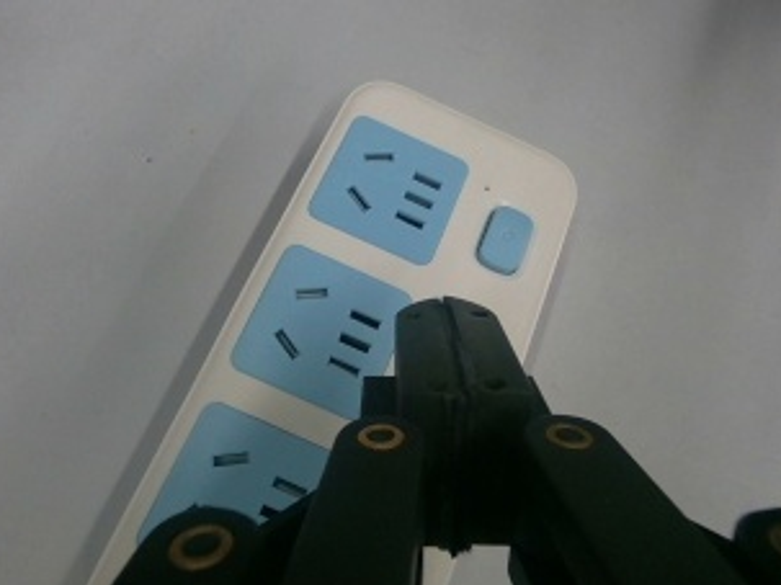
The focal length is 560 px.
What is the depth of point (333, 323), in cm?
13.6
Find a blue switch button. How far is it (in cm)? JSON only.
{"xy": [509, 230], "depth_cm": 14.8}
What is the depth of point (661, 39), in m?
0.215
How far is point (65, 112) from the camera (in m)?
0.173
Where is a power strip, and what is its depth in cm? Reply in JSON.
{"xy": [431, 207], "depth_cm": 14.8}
